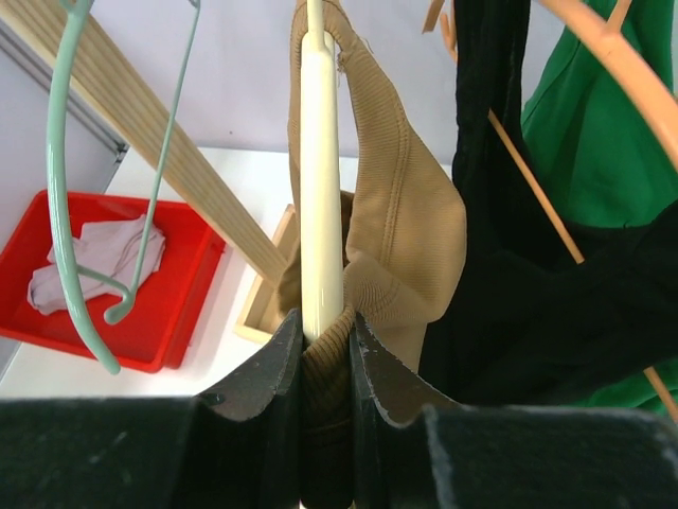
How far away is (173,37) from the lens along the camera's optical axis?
652 millimetres

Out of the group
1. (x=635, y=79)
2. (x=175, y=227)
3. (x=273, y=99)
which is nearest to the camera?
(x=635, y=79)

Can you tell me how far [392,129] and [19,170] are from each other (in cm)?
91.3

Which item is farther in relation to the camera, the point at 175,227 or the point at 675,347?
the point at 175,227

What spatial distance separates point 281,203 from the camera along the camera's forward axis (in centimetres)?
79.1

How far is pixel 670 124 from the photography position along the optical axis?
0.478 feet

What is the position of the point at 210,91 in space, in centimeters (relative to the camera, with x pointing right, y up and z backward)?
(-23.3, 30.1, -74.7)

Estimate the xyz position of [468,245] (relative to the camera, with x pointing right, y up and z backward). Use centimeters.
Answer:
(10.2, 1.0, -32.5)

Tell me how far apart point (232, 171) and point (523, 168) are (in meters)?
0.684

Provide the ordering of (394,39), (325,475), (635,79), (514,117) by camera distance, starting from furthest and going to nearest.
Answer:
(394,39) > (514,117) > (635,79) > (325,475)

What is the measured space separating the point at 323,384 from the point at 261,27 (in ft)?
2.010

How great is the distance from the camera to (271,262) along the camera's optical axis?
64.9 centimetres

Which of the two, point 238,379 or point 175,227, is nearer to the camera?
point 238,379

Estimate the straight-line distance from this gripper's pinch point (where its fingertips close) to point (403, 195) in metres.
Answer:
0.066

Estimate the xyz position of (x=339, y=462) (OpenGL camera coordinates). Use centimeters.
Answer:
(0.0, -5.5, -11.0)

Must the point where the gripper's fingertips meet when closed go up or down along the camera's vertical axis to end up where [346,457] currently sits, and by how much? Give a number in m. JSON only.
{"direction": "down", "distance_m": 0.033}

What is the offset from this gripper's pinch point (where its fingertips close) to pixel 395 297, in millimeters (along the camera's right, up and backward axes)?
(28, 3, -27)

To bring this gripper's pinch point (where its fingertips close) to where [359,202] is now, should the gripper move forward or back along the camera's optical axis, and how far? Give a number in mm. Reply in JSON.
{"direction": "forward", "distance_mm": 28}

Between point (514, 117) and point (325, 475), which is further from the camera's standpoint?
point (514, 117)

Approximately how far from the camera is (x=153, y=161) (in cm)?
38.7

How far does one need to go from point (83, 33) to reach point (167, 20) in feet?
1.279

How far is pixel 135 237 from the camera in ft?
2.549

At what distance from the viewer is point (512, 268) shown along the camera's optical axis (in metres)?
0.284

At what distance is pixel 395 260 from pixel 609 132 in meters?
0.178

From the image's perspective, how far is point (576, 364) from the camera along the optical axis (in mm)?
234

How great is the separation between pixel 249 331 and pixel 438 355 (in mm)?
291

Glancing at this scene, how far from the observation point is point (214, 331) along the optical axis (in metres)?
0.706
